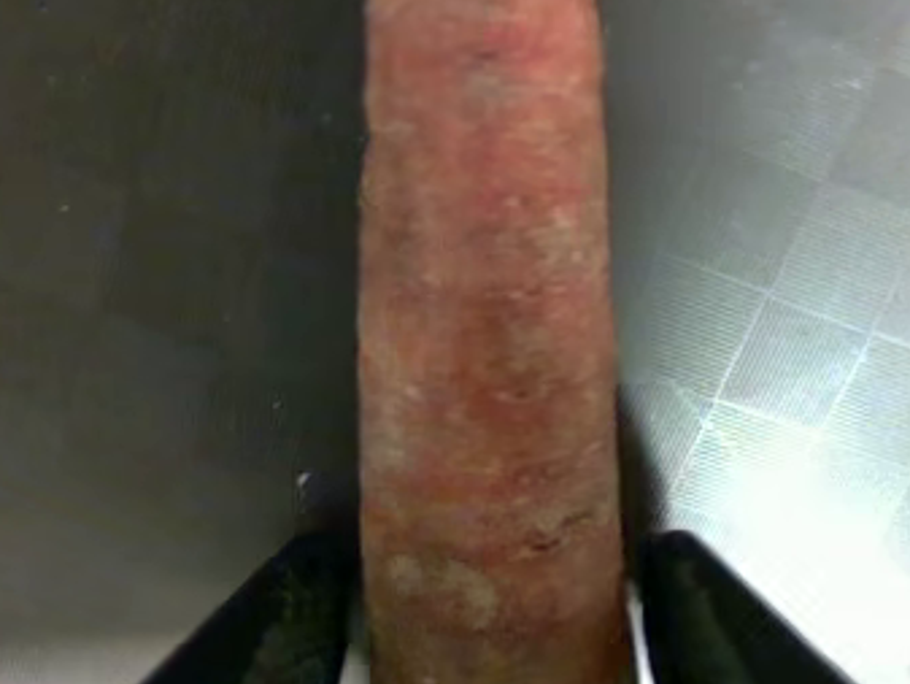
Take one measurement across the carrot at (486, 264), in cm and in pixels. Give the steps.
Actual size ~ 2.0 cm
Edge pixels: (362, 271), (605, 258)
Size in the image = sqrt((605 - 362)**2 + (271 - 258)**2) = 243 px
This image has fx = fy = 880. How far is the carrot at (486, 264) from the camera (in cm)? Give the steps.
Distance from the camera = focal length * actual size / size in the image = 880 * 2.0 / 243 = 7.2 cm
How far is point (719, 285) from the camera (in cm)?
9.0
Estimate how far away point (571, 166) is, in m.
0.070
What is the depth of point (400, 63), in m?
0.070
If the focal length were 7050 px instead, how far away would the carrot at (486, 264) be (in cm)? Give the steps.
Distance from the camera = focal length * actual size / size in the image = 7050 * 2.0 / 243 = 58.0 cm
